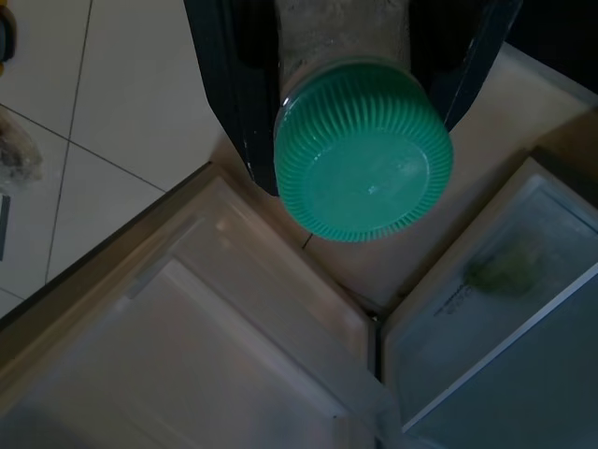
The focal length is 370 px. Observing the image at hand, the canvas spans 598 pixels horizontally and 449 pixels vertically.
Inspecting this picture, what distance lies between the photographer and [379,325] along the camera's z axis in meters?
0.897

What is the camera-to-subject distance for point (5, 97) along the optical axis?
832mm

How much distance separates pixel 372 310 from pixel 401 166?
35.61 inches

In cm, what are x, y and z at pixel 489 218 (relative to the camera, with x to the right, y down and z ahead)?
(36.1, -2.5, 70.5)

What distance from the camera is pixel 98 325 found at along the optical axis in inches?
16.61

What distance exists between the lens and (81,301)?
40.8 cm

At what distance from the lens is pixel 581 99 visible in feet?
2.091

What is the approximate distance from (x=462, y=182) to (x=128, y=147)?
73.0cm

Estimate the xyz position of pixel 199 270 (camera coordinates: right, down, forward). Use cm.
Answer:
(-15.2, 5.9, 56.2)

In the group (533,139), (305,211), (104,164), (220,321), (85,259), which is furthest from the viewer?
(104,164)

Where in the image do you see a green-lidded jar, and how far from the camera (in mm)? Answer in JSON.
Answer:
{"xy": [363, 154], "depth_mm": 64}

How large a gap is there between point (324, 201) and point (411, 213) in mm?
18

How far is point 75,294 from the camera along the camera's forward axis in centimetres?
41.3

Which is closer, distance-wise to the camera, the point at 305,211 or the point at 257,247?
the point at 305,211

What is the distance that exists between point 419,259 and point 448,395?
0.323 meters

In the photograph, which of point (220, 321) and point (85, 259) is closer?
point (85, 259)

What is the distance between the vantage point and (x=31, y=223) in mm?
978

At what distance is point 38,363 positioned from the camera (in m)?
0.345
